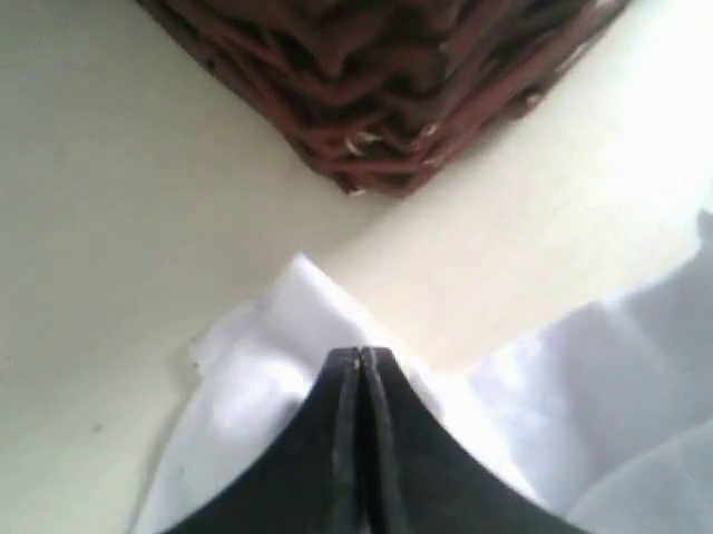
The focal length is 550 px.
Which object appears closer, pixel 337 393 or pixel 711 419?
pixel 337 393

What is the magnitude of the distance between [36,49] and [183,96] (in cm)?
5.9

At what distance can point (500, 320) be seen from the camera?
14.6 centimetres

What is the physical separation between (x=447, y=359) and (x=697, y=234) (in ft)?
0.259

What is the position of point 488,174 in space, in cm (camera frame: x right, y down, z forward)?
(4.0, -2.0, 16.4)

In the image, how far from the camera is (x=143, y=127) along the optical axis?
17.6 cm

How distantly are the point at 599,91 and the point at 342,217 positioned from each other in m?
0.092

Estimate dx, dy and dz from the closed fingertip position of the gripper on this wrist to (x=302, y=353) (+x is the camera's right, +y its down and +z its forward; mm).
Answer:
(-15, -4, 20)

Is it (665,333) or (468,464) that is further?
(665,333)

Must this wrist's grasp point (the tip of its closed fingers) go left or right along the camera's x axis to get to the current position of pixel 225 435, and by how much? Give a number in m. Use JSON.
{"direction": "left", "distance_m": 0.032}

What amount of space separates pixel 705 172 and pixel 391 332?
0.339ft

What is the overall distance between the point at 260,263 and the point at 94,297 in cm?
4.6

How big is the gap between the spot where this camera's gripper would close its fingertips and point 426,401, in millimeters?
22

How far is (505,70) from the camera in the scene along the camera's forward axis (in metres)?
0.133

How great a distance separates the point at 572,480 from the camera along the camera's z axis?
128mm

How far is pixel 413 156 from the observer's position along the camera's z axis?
135mm

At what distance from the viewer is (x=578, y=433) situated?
13.2cm

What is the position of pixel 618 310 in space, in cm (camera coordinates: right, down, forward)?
(6.9, 1.8, 14.4)

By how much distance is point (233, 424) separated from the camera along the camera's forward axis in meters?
0.131

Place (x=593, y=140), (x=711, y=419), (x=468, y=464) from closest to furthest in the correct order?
(x=468, y=464) → (x=711, y=419) → (x=593, y=140)

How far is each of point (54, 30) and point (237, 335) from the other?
13.4 centimetres

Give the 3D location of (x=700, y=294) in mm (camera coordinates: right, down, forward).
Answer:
(89, 13, 143)

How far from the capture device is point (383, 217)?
0.159 metres

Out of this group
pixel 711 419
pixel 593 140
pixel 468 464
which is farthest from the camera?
pixel 593 140

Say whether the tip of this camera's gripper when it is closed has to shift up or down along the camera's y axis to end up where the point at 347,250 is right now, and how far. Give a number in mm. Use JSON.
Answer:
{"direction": "up", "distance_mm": 29}

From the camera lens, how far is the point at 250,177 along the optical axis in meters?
0.167
